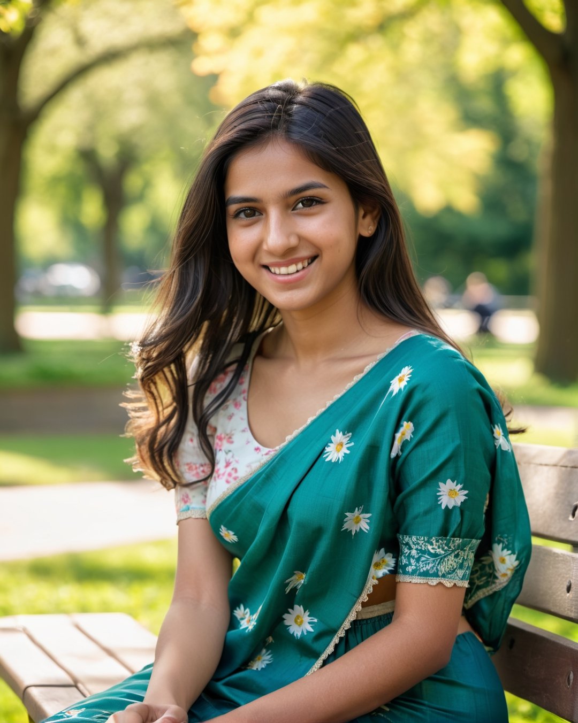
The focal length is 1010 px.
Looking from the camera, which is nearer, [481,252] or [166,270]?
[166,270]

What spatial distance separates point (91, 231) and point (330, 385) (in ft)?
171

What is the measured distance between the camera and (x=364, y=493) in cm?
218

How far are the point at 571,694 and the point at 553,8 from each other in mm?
8125

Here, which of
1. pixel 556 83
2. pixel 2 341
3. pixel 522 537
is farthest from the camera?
pixel 2 341

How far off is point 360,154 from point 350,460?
745 millimetres

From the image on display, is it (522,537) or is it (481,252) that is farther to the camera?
(481,252)

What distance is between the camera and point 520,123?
134 feet

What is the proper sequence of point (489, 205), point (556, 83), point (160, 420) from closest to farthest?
point (160, 420), point (556, 83), point (489, 205)

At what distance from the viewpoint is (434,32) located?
18234mm

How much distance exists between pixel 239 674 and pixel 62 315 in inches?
1372

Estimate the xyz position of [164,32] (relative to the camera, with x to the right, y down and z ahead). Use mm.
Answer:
(-2139, -5638, 17344)

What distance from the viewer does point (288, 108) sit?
2.44 metres

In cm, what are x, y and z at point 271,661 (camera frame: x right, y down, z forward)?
(-4, 70, 236)

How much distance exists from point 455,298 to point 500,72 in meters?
9.14

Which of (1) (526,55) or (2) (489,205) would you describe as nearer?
(1) (526,55)

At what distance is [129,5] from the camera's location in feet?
56.9

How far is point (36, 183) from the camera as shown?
1324 inches

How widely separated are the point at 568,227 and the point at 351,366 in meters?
11.8

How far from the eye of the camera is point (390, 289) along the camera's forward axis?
2553 millimetres

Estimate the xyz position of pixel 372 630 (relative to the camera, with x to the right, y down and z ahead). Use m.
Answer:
(0.19, 0.60, 2.25)

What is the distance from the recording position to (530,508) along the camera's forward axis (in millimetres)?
2689

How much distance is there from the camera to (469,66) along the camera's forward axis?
18156 mm
